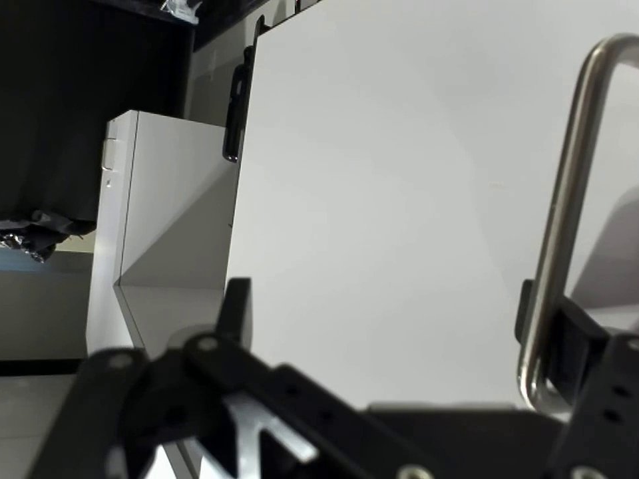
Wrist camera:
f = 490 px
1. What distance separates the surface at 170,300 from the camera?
That's 1.23 m.
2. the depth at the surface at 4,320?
Close to 2.60 m.
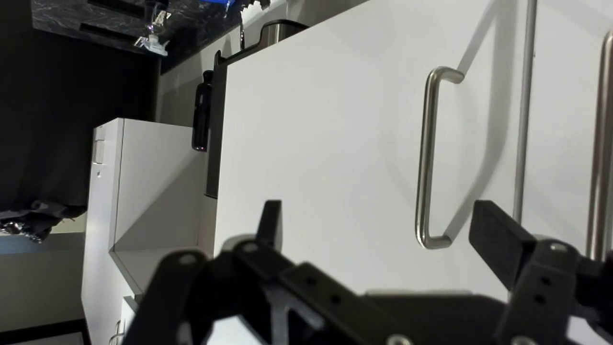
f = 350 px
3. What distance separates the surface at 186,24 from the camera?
That's 1.51 m.
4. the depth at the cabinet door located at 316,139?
Close to 0.34 m.
